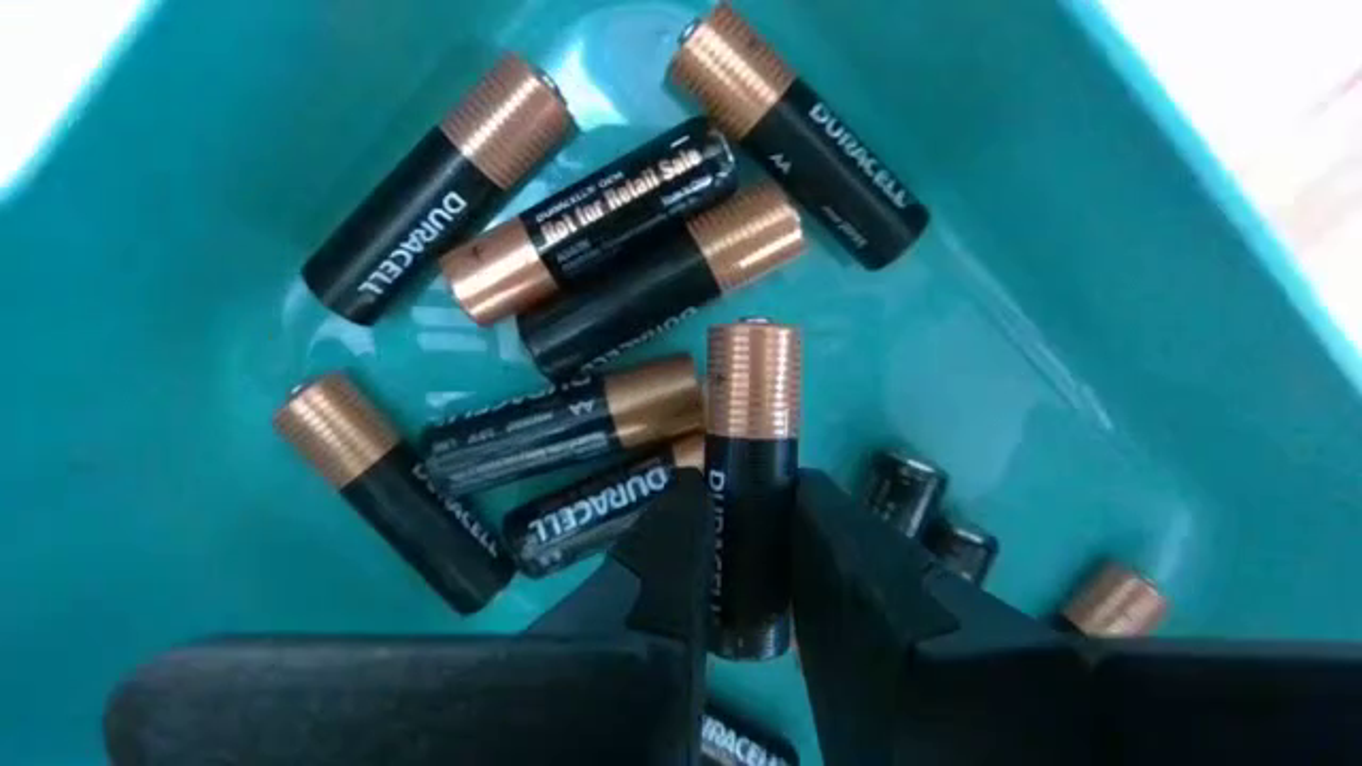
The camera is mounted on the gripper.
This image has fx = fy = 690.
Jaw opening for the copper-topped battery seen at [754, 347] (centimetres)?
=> 1.3 cm.
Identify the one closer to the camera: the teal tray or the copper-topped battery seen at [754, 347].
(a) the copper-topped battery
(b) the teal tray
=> a
